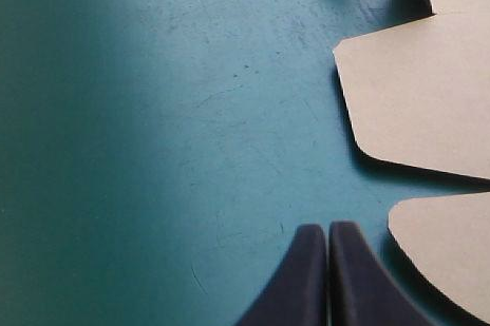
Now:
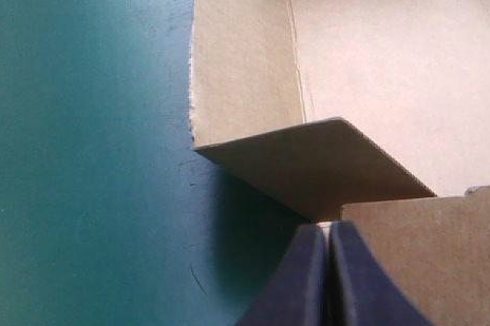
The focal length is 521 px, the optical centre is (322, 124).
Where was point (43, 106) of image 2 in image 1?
[43, 105]
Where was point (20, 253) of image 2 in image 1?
[20, 252]
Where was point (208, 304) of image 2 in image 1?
[208, 303]
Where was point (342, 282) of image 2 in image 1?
on the gripper
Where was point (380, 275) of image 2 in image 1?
on the gripper
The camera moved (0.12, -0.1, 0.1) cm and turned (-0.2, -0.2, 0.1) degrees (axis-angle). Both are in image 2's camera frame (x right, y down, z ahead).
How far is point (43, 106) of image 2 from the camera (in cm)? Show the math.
In image 1: (43, 105)
Lens distortion: small
Corrected for the turn = (43, 105) rotated by (0.2, 0.2, -0.1) degrees = (45, 104)
Disparity in x = 45 − 43 = 2 px, too small to triangulate
Estimated depth ≈ 37.0 cm
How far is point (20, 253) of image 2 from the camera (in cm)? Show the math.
In image 1: (20, 252)
Lens distortion: small
Corrected for the turn = (20, 252) rotated by (0.2, 0.2, -0.1) degrees = (23, 250)
Disparity in x = 23 − 20 = 3 px, too small to triangulate
Estimated depth ≈ 29.3 cm
